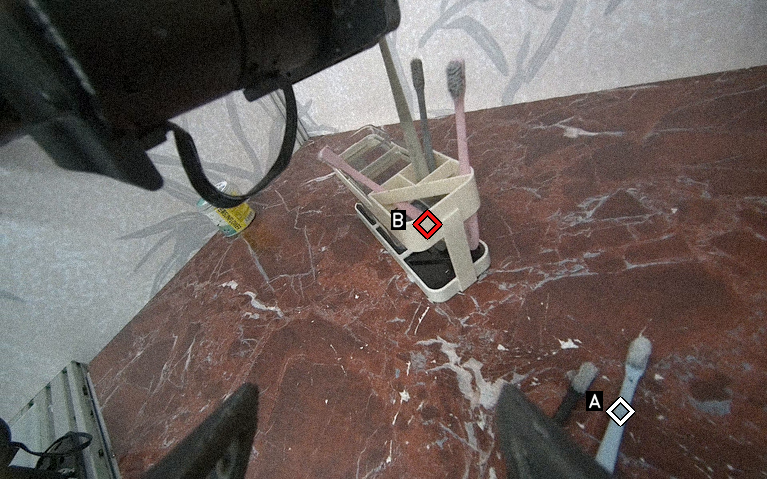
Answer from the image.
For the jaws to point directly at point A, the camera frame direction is down.
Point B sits 0.149 meters from the gripper's fingertips.
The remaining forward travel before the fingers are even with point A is 0.053 meters.
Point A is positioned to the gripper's right.
